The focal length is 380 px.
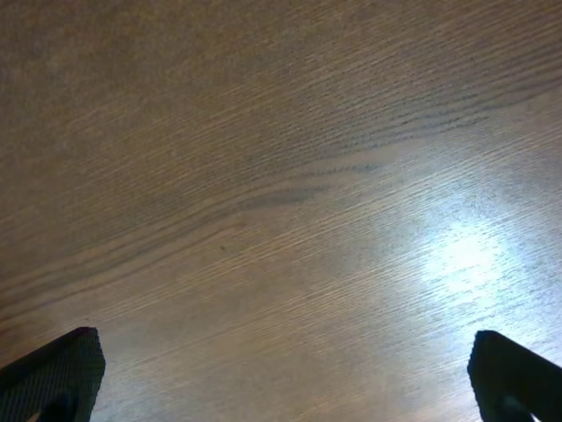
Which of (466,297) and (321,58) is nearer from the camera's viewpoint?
(321,58)

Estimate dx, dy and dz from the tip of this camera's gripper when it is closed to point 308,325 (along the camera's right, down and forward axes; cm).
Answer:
(2.0, 5.3, 19.7)

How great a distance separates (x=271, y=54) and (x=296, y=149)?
5.9 centimetres

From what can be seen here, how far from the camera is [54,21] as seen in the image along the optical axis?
0.21 meters

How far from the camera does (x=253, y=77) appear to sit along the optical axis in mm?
228

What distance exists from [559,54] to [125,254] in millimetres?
310

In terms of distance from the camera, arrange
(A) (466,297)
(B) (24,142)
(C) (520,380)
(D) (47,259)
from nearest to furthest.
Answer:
(C) (520,380) < (B) (24,142) < (D) (47,259) < (A) (466,297)

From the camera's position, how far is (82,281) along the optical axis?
0.27 meters

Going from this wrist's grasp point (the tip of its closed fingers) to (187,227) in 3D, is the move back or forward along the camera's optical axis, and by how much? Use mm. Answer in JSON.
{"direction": "forward", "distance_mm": 164}

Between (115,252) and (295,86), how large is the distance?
0.16 metres

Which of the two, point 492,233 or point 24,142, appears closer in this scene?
point 24,142

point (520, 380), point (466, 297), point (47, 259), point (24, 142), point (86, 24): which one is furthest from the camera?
point (466, 297)

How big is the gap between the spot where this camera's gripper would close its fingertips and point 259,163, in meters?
0.17

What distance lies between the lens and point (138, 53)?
8.68 inches

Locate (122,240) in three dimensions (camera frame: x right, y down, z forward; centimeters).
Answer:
(-10.8, 2.0, 25.9)

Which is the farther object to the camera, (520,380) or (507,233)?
(507,233)

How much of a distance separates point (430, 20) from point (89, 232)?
0.25 metres

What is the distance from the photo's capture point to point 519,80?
23.7 centimetres

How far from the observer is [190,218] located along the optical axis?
25.6cm

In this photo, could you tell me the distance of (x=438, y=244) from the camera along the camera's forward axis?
0.900ft

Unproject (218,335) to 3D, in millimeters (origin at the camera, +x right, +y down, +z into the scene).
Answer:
(-48, 95, 290)

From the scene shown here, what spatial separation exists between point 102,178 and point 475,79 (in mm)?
245

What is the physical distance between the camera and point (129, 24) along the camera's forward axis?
21.5 cm

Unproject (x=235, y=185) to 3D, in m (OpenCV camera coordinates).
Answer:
(-0.029, -0.017, 0.250)

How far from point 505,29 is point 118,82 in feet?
0.77

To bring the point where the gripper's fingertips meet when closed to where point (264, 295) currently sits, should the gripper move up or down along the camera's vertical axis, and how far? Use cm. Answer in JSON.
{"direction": "down", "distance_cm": 2.8}

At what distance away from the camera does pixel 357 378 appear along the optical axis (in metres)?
0.31
